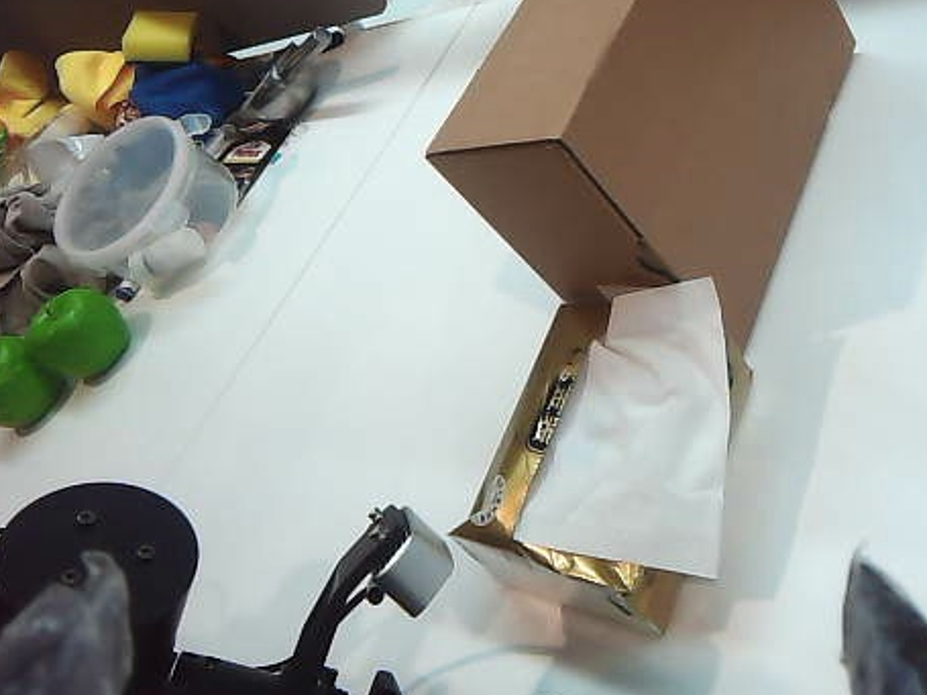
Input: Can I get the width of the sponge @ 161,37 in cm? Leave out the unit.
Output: 8.1
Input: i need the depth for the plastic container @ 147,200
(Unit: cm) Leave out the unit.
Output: 95.6
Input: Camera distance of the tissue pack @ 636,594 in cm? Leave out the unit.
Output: 38.5
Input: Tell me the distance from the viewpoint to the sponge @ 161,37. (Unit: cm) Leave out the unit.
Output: 110.3
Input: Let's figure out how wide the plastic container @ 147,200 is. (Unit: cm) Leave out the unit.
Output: 15.3
